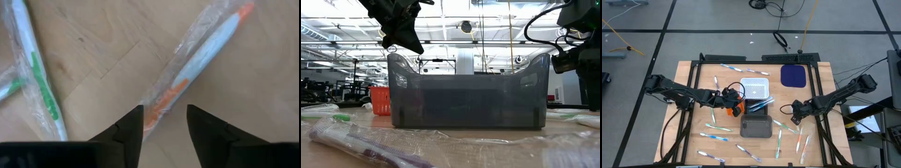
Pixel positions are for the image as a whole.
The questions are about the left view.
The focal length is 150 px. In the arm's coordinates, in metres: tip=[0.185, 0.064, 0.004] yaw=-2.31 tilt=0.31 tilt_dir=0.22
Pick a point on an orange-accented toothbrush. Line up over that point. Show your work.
Orange-accented toothbrush: at (197, 60)
Spot straight below the gripper: (166, 105)
Error right in the image ~ 0.021 m
Error up in the image ~ 0.035 m
Image right, in the arm's axes = (cos(yaw), sin(yaw)) = (cos(-2.31), sin(-2.31)) = (-0.674, -0.739)
Image up, in the arm's axes = (-sin(yaw), cos(yaw)) = (0.739, -0.674)
Move = error right * image right + error up * image up = 0.021 * (-0.674, -0.739) + 0.035 * (0.739, -0.674) = (0.012, -0.039) m
New position = tip + move = (0.185, 0.064) + (0.012, -0.039) = (0.197, 0.025) m
Length of the move = sqrt(0.012**2 + (-0.039)**2) = 0.041 m
Lined up to begin with (within 0.02 m)? 0.041 >= 0.02, so no
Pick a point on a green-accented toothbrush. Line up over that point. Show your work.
Green-accented toothbrush: at (39, 79)
Spot straight below the gripper: (166, 105)
Error right in the image ~ -0.117 m
Error up in the image ~ 0.017 m
Image right, in the arm's axes = (cos(yaw), sin(yaw)) = (cos(-2.31), sin(-2.31)) = (-0.674, -0.739)
Image up, in the arm's axes = (-sin(yaw), cos(yaw)) = (0.739, -0.674)
Move = error right * image right + error up * image up = -0.117 * (-0.674, -0.739) + 0.017 * (0.739, -0.674) = (0.091, 0.075) m
New position = tip + move = (0.185, 0.064) + (0.091, 0.075) = (0.276, 0.139) m
Length of the move = sqrt(0.091**2 + 0.075**2) = 0.118 m
Lined up to begin with (within 0.02 m)? 0.118 >= 0.02, so no
